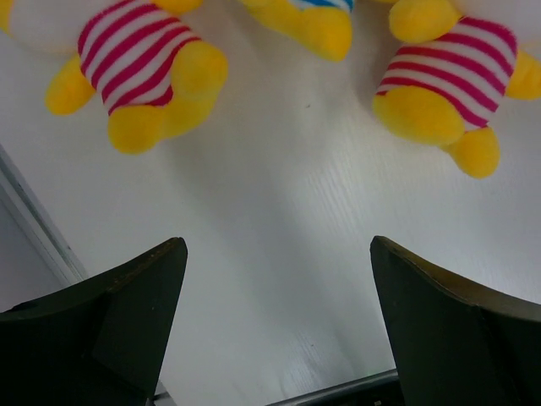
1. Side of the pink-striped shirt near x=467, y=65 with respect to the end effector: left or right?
right
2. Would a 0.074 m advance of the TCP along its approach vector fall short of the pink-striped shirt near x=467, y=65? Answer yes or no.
yes
